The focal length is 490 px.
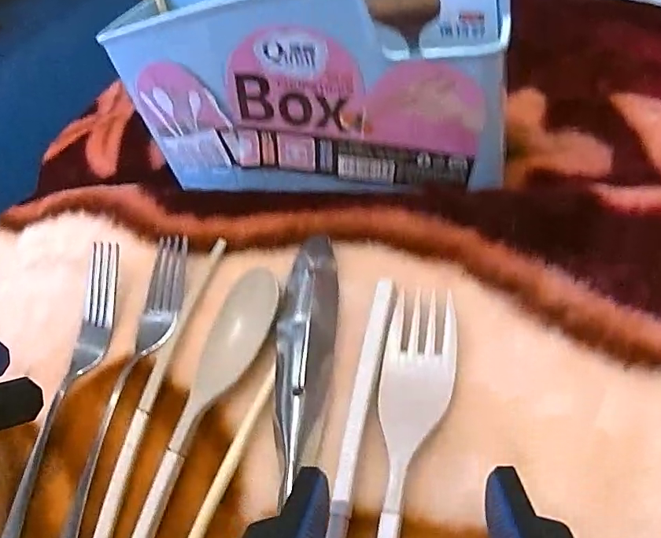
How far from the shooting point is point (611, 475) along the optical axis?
0.120m

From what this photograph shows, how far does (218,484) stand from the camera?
0.151m

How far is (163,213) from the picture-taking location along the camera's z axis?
0.868 feet

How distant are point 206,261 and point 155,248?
0.040 meters

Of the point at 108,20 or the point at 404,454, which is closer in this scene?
the point at 404,454

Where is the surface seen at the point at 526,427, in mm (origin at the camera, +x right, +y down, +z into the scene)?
(62, 49, 138)

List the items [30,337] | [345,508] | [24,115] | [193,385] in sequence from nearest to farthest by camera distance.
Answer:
[345,508] → [193,385] → [30,337] → [24,115]

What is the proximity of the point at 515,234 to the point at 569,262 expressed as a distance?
0.026m

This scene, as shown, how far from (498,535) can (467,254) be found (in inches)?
4.70

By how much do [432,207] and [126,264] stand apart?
16.0 centimetres

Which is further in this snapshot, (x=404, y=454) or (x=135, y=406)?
(x=135, y=406)

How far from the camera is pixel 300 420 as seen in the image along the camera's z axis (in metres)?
0.155

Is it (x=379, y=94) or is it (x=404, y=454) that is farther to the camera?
(x=379, y=94)

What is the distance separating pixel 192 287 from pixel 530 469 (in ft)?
0.532

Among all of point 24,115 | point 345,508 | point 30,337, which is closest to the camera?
point 345,508

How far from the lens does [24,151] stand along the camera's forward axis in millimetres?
644

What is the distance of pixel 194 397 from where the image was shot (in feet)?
0.563

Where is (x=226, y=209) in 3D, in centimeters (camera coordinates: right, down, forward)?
(-5.5, -3.2, 25.0)

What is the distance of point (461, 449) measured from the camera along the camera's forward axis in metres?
0.140

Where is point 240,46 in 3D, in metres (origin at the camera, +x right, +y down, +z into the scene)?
(-0.040, -0.095, 0.188)

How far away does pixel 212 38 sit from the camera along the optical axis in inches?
7.38

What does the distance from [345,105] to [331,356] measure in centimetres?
10.5

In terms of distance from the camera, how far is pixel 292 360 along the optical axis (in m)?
0.172
